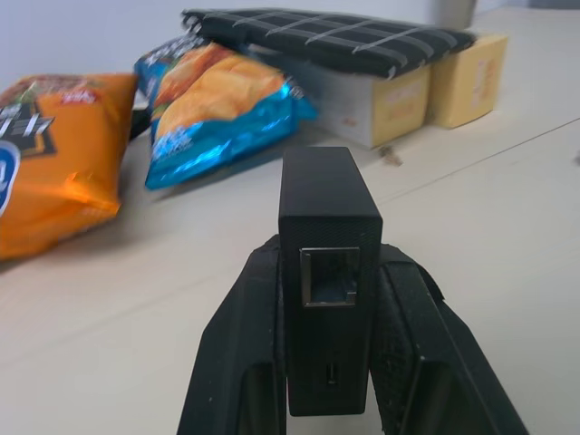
The point at (468, 64) further away than the small black box at (327, 227)?
yes
ok so the point at (350, 240) and the point at (327, 59), which one is further away from the camera in this shot
the point at (327, 59)
What's the depth of the point at (261, 320) in this frame in cm?
6.1 cm
Tell me how far into the scene the point at (111, 184) sits, measured from the camera. Give it in cm.
21.0 cm
